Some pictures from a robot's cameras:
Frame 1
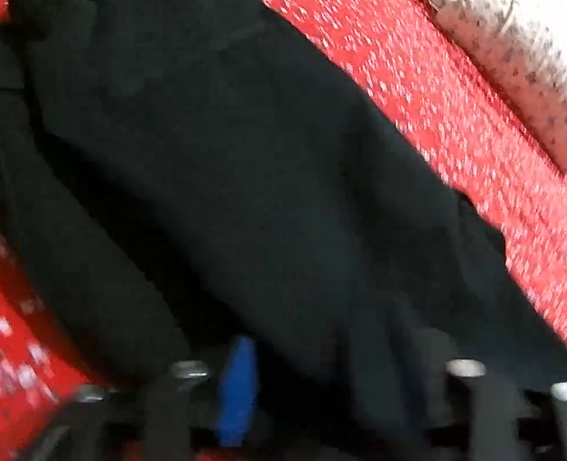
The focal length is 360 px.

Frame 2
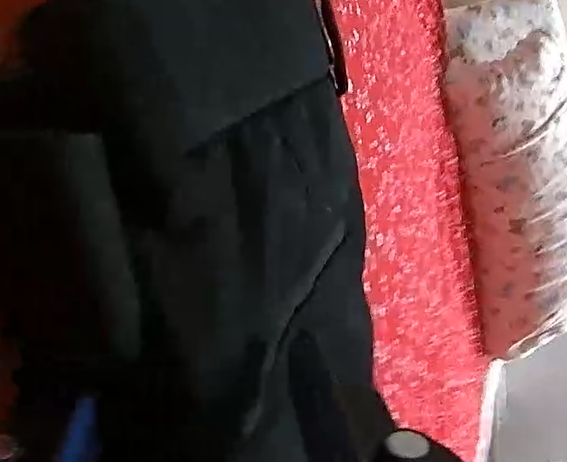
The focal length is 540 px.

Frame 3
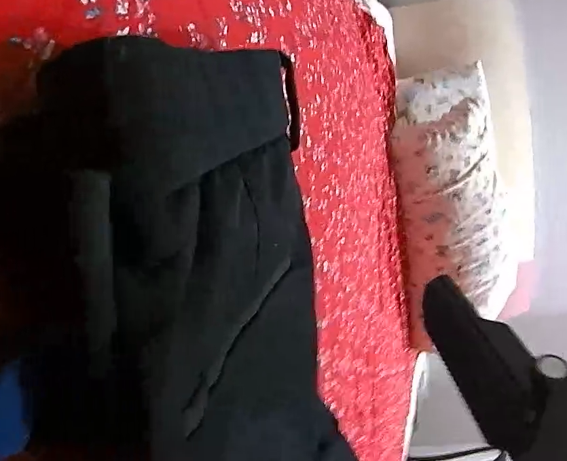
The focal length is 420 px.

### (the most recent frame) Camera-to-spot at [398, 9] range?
Around 142.0 cm.

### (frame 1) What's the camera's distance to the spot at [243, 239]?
Around 11.8 cm.

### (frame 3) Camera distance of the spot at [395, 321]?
Around 98.4 cm.

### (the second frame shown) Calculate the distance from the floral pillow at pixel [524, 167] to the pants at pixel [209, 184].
Around 106.0 cm.

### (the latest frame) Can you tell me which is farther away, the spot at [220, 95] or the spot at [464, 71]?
The spot at [464, 71].

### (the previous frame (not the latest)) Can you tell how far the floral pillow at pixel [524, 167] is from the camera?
Around 103.3 cm.

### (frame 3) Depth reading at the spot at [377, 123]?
Around 94.5 cm.

